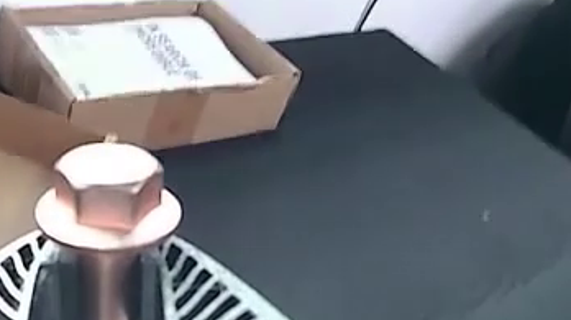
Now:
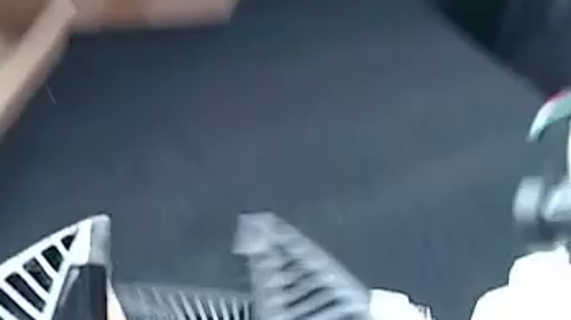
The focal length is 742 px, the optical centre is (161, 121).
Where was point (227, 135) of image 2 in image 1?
[282, 264]
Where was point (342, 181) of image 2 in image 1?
[410, 309]
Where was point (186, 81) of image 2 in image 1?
[236, 203]
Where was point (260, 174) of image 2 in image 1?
[320, 309]
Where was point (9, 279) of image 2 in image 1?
on the gripper
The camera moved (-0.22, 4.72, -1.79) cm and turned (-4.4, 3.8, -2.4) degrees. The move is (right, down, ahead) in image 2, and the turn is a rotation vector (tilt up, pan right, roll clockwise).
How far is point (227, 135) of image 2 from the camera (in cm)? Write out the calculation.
In image 1: (282, 264)
Lens distortion: small
Without the rotation = (282, 264) rotated by (4.4, -3.8, 2.4) degrees = (226, 209)
Parallax in y = 209 - 135 = 74 px
Pixels from centre = 209 - 121 = 88 px
Depth = (focal length × move down - pixels from centre × move ahead) / parallax = (742 × 4.72 - 88 × (-1.79)) / 74 = (3502.24 - (-157.52)) / 74 = 3659.76 / 74 = 49.5 cm
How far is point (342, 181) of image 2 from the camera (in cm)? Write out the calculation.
In image 1: (410, 309)
Lens distortion: small
Without the rotation = (410, 309) rotated by (4.4, -3.8, 2.4) degrees = (346, 255)
Parallax in y = 255 - 181 = 74 px
Pixels from centre = 255 - 121 = 134 px
Depth = (focal length × move down - pixels from centre × move ahead) / parallax = (742 × 4.72 - 134 × (-1.79)) / 74 = (3502.24 - (-239.86)) / 74 = 3742.1 / 74 = 50.6 cm
